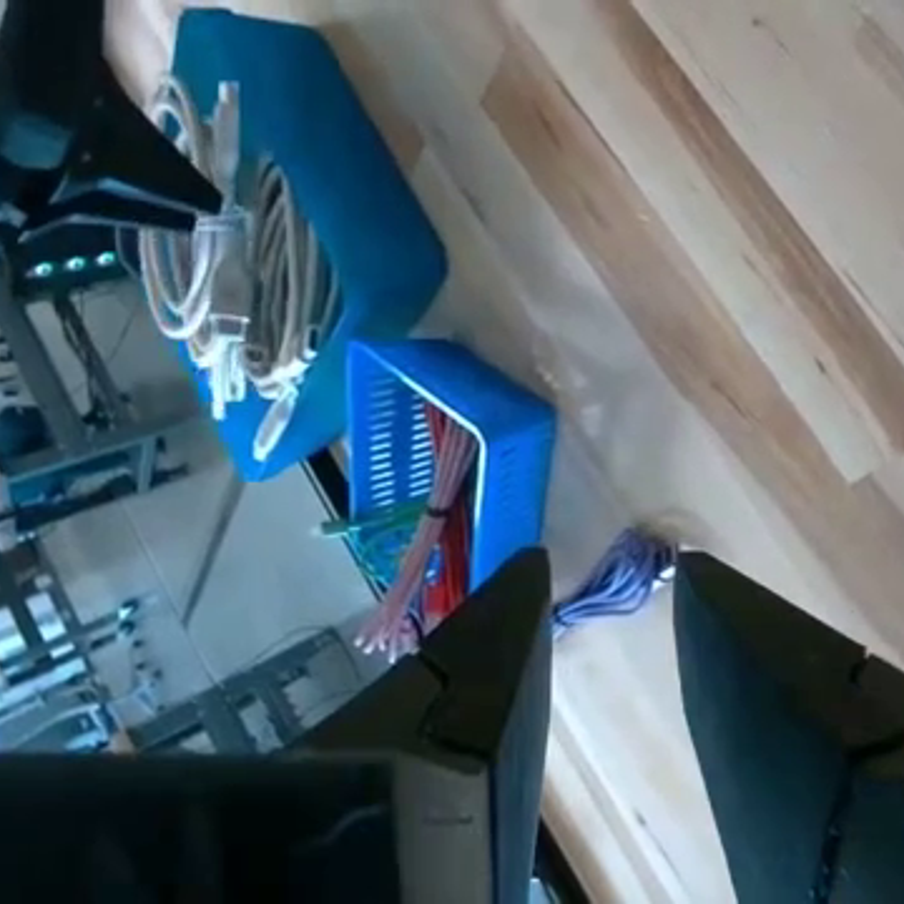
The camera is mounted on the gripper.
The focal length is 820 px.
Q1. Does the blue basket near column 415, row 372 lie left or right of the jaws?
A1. left

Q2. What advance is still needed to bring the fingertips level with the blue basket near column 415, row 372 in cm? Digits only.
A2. 28.7

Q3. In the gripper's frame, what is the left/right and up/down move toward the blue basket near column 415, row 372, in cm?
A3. 7.4 to the left, 3.9 down

